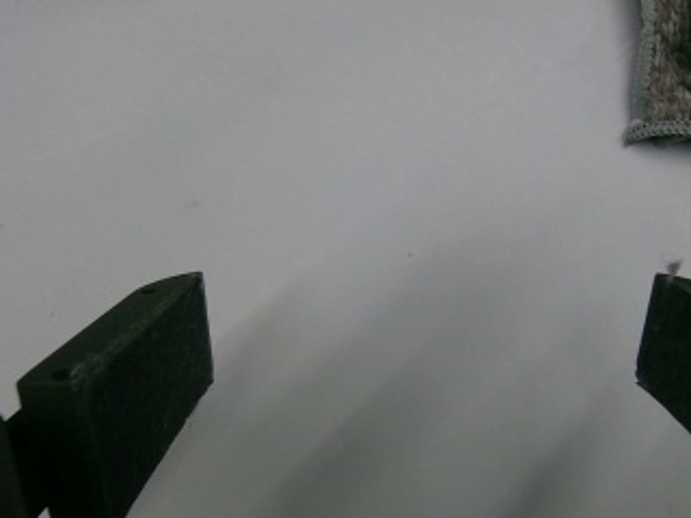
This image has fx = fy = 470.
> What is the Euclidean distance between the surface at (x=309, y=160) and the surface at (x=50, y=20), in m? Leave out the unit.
0.189
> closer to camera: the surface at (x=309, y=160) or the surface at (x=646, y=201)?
surface at (x=646, y=201)
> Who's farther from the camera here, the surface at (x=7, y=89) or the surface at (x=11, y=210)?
surface at (x=7, y=89)
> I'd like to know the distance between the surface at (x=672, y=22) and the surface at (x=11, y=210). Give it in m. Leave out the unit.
0.269
